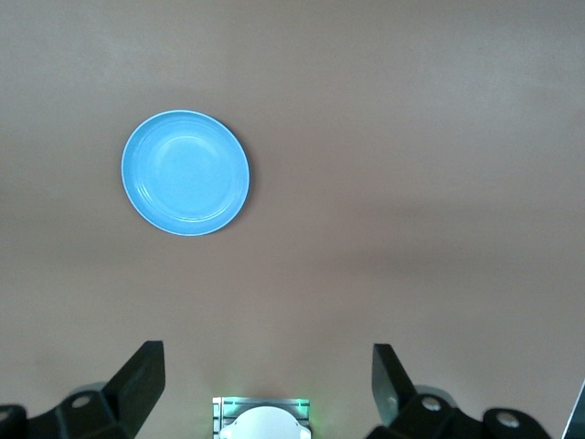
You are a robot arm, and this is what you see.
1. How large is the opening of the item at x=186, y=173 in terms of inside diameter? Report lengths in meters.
0.186 m.
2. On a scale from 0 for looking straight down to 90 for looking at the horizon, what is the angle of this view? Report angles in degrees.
16 deg.
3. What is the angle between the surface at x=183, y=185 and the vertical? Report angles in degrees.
88 deg.
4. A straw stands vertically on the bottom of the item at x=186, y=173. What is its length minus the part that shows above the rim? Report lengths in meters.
0.015 m.
